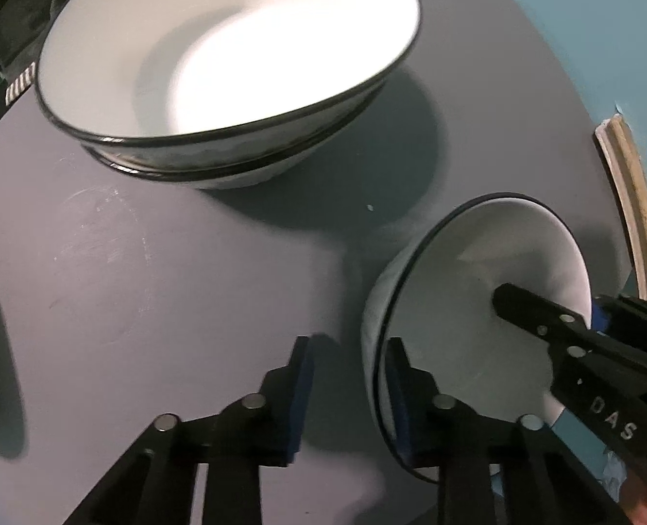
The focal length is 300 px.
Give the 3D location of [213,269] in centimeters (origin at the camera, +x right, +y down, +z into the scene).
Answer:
(-4.6, 0.3, 11.8)

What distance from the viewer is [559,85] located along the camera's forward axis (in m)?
0.165

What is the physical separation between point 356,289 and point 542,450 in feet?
0.317

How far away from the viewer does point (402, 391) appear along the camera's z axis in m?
0.076

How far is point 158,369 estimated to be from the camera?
11.2cm

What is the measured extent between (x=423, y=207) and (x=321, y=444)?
0.124 meters

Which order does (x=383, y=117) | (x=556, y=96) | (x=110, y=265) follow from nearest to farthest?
(x=110, y=265)
(x=383, y=117)
(x=556, y=96)

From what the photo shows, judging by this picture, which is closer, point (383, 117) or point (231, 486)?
point (231, 486)

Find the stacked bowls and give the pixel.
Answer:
(231, 53)

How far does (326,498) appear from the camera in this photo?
0.406 ft

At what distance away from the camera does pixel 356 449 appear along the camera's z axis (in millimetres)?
128

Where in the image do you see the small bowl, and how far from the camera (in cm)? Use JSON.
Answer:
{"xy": [460, 276], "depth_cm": 12.8}

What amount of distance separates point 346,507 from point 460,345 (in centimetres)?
11.2

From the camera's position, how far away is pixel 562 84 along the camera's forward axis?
16.7 centimetres

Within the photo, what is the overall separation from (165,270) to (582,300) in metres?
0.185

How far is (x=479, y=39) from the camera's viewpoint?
0.148 metres

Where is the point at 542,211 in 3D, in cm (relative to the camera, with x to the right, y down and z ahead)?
(8.6, -2.1, 9.3)

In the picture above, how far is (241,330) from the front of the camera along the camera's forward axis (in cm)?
11.9

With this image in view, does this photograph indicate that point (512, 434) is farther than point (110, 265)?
No
